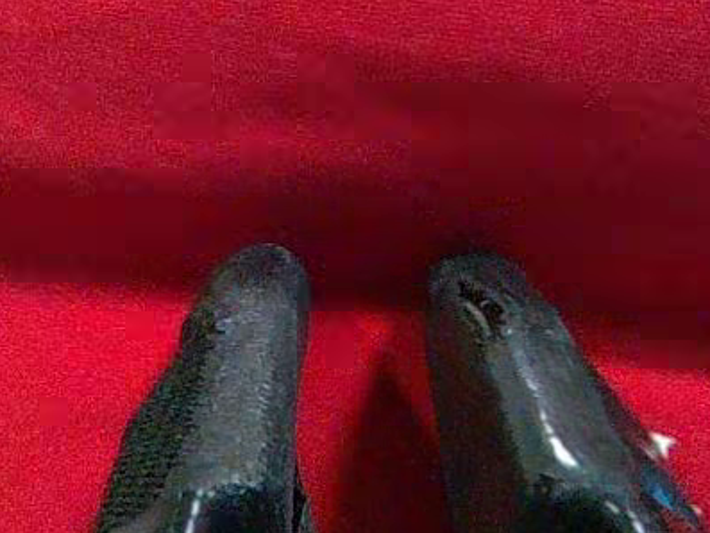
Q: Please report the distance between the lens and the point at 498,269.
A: 0.085 m.
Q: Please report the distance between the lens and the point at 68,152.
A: 0.104 m.
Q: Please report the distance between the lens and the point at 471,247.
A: 0.094 m.
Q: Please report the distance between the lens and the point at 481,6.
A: 0.090 m.
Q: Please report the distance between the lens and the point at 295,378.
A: 0.072 m.
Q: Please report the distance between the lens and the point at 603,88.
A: 0.085 m.
